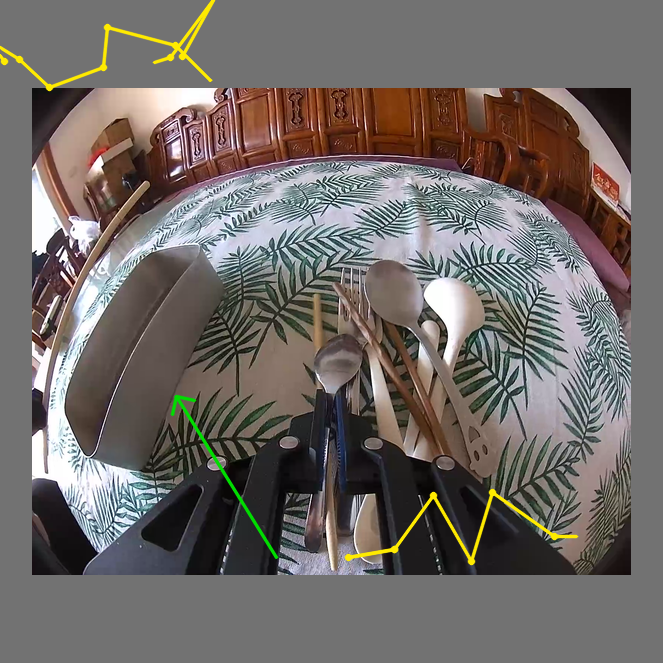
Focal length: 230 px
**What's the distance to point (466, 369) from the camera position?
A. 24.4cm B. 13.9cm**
B. 13.9cm

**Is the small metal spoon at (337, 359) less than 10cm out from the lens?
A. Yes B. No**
B. No

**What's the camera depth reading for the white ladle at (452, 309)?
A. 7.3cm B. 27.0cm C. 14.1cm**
C. 14.1cm

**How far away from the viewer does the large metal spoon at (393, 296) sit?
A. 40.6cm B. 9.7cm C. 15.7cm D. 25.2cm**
C. 15.7cm

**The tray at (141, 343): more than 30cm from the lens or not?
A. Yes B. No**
B. No

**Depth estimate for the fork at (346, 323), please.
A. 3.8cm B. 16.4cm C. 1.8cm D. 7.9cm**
B. 16.4cm

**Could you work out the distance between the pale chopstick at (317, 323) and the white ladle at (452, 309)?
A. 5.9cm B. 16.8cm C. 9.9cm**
C. 9.9cm

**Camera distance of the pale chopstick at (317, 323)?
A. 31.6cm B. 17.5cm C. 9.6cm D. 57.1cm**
B. 17.5cm

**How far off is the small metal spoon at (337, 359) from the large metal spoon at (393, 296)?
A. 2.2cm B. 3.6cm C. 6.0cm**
C. 6.0cm

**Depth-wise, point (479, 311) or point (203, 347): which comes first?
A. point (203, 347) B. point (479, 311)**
B. point (479, 311)

